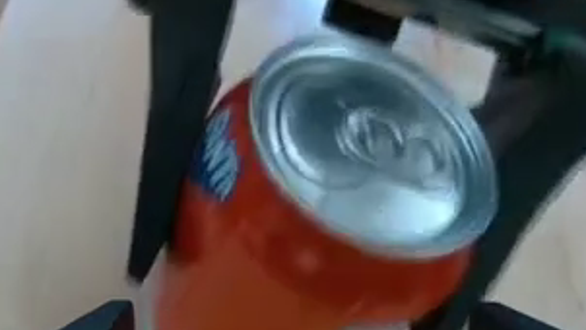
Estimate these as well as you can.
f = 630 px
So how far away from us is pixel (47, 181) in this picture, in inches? Roughly 9.4 inches from the viewpoint.
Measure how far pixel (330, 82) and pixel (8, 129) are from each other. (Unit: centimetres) Somewhere around 16.6 centimetres.
